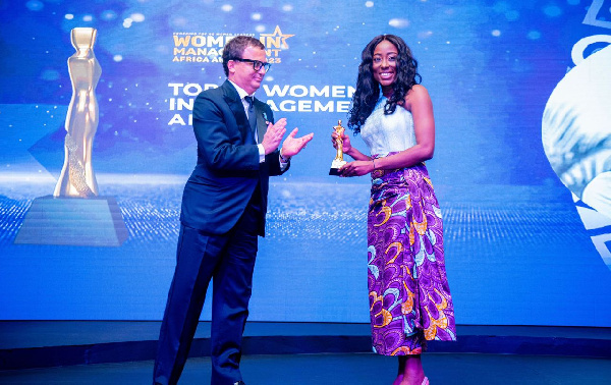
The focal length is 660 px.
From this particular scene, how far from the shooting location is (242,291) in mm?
2557

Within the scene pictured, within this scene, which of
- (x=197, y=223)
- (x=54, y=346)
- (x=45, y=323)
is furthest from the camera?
(x=45, y=323)

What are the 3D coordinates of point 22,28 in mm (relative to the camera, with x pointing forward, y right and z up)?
(4344, -1853, 1078)

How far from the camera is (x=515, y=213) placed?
4273 mm

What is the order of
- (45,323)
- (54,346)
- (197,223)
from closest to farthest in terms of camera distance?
(197,223)
(54,346)
(45,323)

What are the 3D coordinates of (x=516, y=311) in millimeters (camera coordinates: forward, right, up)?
(4262, 1359, -763)

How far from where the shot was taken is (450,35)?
14.3 ft

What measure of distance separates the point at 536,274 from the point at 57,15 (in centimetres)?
354

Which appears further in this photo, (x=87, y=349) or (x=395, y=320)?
(x=87, y=349)

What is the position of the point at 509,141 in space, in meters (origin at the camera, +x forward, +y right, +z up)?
(4.30, 1.33, 0.33)

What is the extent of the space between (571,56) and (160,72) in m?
2.69

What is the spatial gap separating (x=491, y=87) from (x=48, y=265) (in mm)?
3093

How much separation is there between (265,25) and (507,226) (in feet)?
6.72

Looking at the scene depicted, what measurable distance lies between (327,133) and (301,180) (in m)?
0.35

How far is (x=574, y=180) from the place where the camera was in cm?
429

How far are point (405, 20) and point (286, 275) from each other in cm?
184

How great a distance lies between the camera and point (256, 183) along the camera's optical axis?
2549 millimetres

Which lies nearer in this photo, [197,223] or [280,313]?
[197,223]

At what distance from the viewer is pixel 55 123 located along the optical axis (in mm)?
4309

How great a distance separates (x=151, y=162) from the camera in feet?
14.1

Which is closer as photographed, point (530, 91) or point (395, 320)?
point (395, 320)

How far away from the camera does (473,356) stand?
382 cm

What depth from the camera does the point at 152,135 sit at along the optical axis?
4.31 metres
